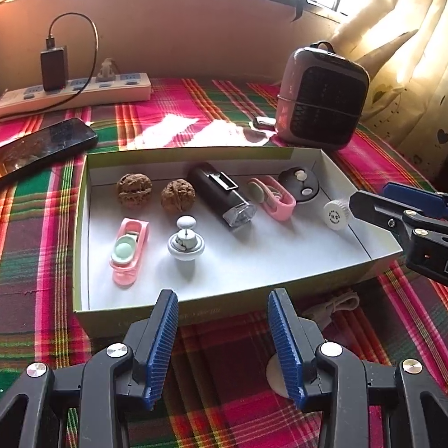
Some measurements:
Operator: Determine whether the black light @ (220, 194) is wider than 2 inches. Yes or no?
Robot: no
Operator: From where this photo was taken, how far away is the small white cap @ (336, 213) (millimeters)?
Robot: 237 millimeters
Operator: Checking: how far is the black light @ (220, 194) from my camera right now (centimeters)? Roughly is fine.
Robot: 22 centimeters
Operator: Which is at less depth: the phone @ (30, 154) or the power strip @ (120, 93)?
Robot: the phone
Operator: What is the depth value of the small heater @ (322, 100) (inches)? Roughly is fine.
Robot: 12 inches
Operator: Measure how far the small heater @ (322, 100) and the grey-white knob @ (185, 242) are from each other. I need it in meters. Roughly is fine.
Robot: 0.25 meters
